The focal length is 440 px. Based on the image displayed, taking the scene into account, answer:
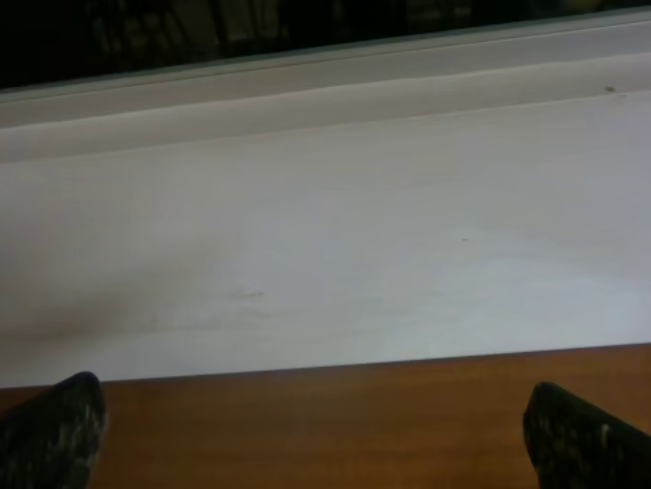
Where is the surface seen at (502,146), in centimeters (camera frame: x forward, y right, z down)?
(31.7, 12.8, -7.1)

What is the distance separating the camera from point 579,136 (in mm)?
312

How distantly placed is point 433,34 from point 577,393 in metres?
0.443

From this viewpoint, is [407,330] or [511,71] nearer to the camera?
[511,71]

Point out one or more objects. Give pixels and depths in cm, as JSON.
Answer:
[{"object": "wall", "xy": [323, 245], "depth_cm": 39.3}]

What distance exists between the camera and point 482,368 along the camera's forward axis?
54.7 cm

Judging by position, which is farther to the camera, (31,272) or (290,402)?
(290,402)

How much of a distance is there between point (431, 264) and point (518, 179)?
4.49 inches

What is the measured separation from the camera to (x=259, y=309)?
0.468 meters

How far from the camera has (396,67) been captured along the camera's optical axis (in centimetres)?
29.5

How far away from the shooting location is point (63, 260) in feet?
1.317

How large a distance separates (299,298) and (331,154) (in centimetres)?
18.3

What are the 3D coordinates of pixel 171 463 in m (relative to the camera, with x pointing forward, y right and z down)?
(0.513, -0.181, 0.258)

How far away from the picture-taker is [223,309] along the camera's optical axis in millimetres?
466

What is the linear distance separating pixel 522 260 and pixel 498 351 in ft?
0.600

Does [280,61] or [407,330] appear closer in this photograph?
[280,61]

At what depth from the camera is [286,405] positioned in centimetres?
54.5

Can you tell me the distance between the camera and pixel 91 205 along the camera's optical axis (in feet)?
1.154
